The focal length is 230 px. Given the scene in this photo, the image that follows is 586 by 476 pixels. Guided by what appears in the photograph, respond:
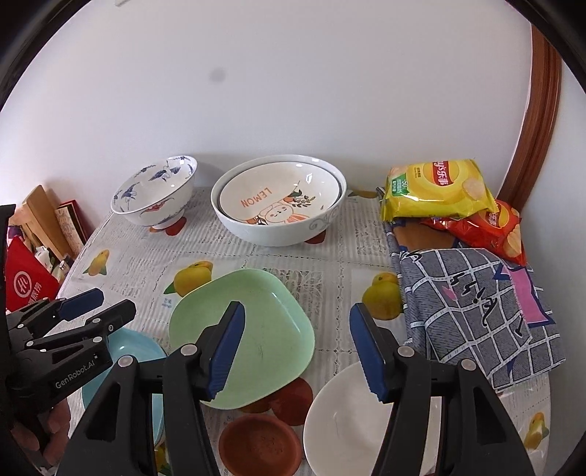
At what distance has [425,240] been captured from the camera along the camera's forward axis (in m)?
0.306

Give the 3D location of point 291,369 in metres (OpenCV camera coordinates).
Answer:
(-0.006, 0.121, 0.206)

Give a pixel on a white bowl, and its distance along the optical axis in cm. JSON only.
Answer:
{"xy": [348, 421], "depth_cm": 15.3}

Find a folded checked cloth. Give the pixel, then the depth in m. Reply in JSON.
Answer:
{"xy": [480, 311], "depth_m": 0.199}

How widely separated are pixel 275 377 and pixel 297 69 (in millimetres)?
430

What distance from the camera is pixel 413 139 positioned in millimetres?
345

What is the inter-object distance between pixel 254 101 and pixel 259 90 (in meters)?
0.021

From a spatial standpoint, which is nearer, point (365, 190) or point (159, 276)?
point (159, 276)

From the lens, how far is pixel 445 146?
33.9 cm

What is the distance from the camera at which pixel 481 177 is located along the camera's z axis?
23.8 centimetres

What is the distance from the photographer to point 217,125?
1.172 ft

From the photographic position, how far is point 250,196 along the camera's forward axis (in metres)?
0.372

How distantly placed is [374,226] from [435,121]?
0.794ft

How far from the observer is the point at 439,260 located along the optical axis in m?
0.239

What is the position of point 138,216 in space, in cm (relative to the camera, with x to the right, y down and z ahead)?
(-24.9, -5.2, 28.7)

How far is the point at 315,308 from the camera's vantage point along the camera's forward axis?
0.255 meters

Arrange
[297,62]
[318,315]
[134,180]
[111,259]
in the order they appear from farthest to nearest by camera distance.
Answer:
[134,180] → [111,259] → [297,62] → [318,315]

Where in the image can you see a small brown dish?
(260, 443)

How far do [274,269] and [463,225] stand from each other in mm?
294

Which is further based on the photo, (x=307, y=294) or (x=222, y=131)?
(x=222, y=131)
